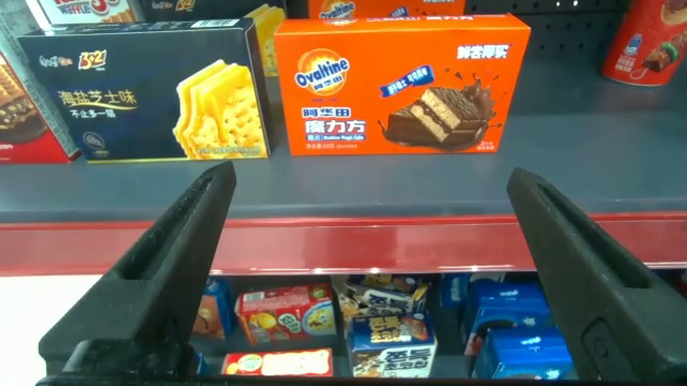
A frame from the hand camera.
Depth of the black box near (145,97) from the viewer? 266 mm
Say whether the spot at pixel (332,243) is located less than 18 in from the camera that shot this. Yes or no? yes
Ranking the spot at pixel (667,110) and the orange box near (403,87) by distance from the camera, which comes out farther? the spot at pixel (667,110)
